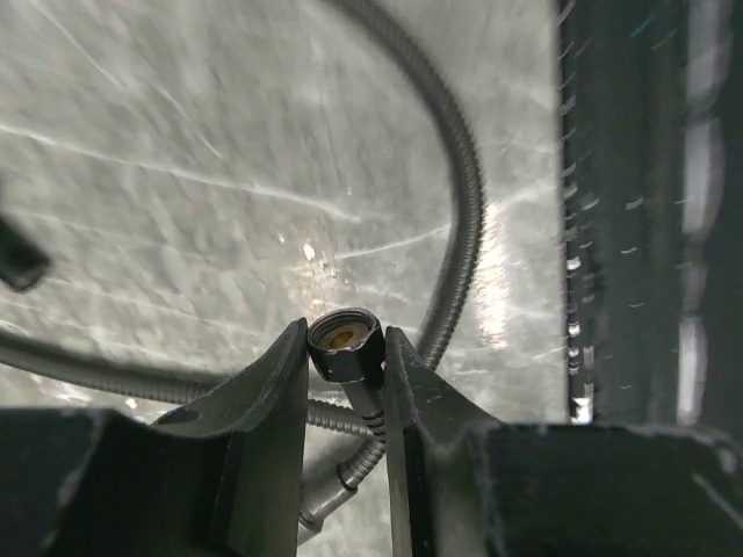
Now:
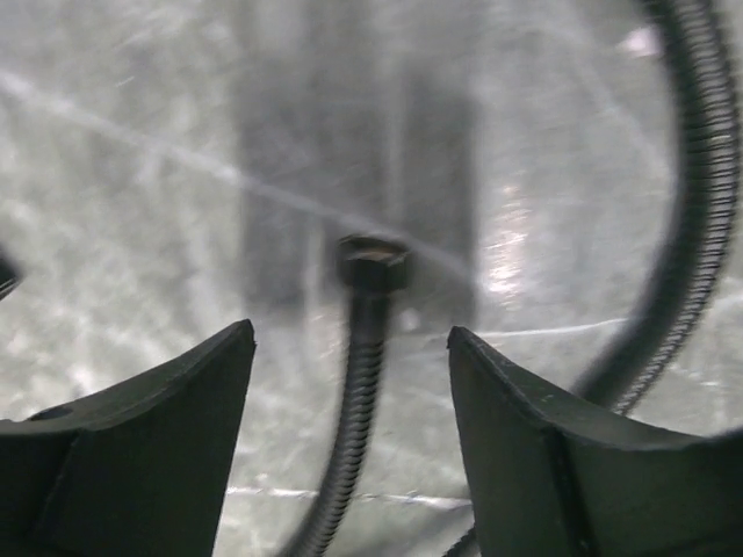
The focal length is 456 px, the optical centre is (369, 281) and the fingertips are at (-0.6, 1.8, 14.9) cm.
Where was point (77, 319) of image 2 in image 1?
[91, 293]
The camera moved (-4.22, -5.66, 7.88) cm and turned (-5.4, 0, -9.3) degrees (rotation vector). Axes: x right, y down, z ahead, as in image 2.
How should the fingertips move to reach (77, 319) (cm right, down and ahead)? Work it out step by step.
Match in image 1: (91, 293)
Lens distortion: small
With the camera's turn undone = (91, 293) rotated by (5.4, 0, 9.3) degrees = (94, 205)
Disparity in y = 205 − 319 = -114 px
Pixels from centre = 205 − 281 = -76 px
Depth = (focal length × move down − pixels from centre × move ahead) / disparity = (456 × (-5.66) − (-76) × 7.88) / (-114) = (-2580.96 − (-598.88)) / (-114) = -1982.08 / (-114) = 17.4 cm
Right of the camera ≈ -11.3 cm
Down from the camera ≈ 1.5 cm
Offset = (right, down, depth) − fingertips = (-11.3, 1.5, 17.4) − (-0.6, 1.8, 14.9) = (-10.7, -0.3, 2.5) cm
If I closed now, would that point be between the fingertips? no
